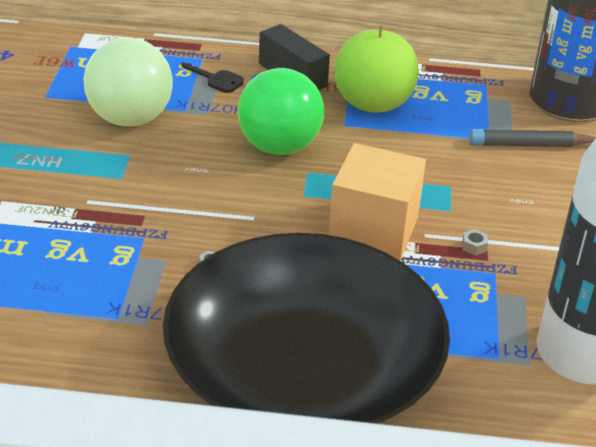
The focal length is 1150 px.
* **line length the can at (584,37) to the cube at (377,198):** 24 cm
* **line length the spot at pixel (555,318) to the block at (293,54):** 34 cm
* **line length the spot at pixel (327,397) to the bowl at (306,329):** 6 cm
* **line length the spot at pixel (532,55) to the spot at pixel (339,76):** 190 cm
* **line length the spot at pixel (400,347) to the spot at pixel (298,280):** 8 cm
